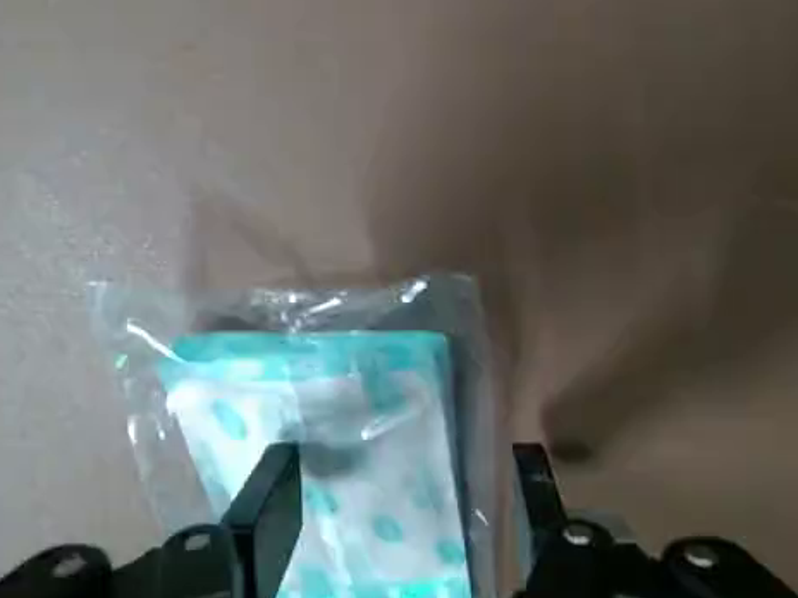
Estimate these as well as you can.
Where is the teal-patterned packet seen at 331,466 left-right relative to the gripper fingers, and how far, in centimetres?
Left: 2 cm.
